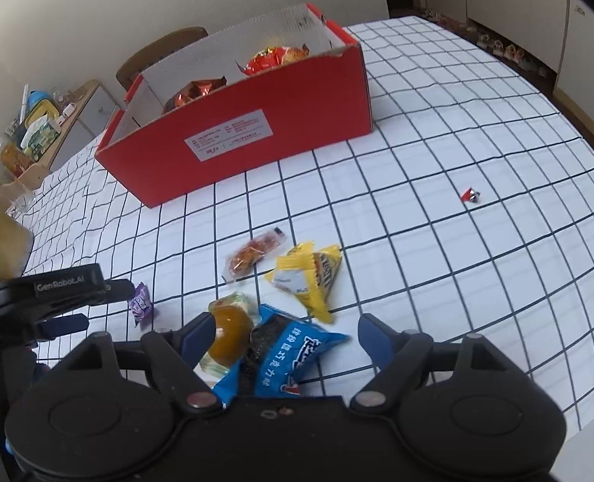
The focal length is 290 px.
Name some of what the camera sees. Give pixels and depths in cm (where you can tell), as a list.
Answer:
- pale wall (63, 30)
- white label (229, 134): 25.2 cm
- wooden chair (159, 50): 84.1 cm

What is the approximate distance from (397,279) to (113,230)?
0.35 metres

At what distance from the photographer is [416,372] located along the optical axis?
6.9 cm

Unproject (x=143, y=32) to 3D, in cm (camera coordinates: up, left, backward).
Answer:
(83.1, 59.3, -77.8)

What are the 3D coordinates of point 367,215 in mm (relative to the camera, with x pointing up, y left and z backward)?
(22, -60, -237)

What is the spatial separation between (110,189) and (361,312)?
0.41 metres

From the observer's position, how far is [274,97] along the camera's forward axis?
22.5 cm

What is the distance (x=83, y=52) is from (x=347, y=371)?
4.478ft

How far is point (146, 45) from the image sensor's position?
32.62 inches

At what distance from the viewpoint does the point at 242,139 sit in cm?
26.1

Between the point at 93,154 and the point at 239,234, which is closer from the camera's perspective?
the point at 239,234

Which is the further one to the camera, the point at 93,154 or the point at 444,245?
the point at 93,154

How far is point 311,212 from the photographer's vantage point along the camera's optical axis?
25.3cm

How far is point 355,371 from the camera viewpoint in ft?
0.59

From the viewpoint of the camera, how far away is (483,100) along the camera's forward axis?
26.7cm

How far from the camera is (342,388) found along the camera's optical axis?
0.578ft

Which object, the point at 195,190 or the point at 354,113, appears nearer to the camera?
the point at 354,113

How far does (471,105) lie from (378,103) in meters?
0.12
